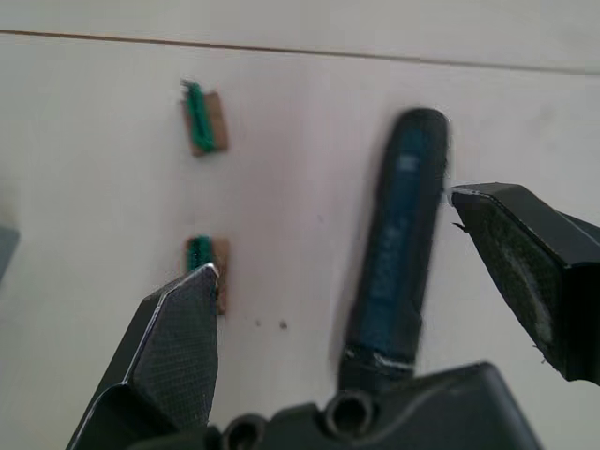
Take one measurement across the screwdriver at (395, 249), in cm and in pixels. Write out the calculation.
True size ≈ 3.4 cm
Opposite edges: (366, 245), (430, 256)
Size in pixels = sqrt((430 - 366)^2 + (256 - 245)^2) = 65 px
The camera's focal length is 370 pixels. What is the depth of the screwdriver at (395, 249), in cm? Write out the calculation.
Depth = focal length * true size / size in pixels = 370 * 3.4 / 65 = 19.4 cm
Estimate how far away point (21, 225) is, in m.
0.202
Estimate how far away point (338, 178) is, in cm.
22.2
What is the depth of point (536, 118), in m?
0.242
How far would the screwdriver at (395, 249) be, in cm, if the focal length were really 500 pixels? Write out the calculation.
Depth = focal length * true size / size in pixels = 500 * 3.4 / 65 = 26.2 cm
